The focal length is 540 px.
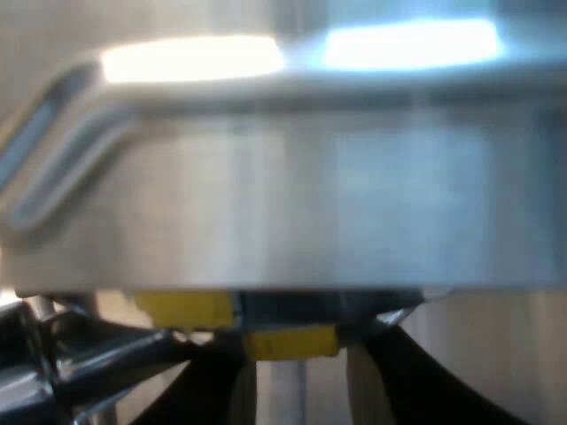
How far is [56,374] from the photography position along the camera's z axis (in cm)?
18.5

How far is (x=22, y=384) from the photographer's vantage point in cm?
18.1

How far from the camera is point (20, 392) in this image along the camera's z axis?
0.594 ft

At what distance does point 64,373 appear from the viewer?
185 mm

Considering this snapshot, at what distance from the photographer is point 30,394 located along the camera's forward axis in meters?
0.182

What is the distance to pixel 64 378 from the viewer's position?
186 mm

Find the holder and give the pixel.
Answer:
(292, 341)

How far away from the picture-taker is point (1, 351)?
0.178 meters
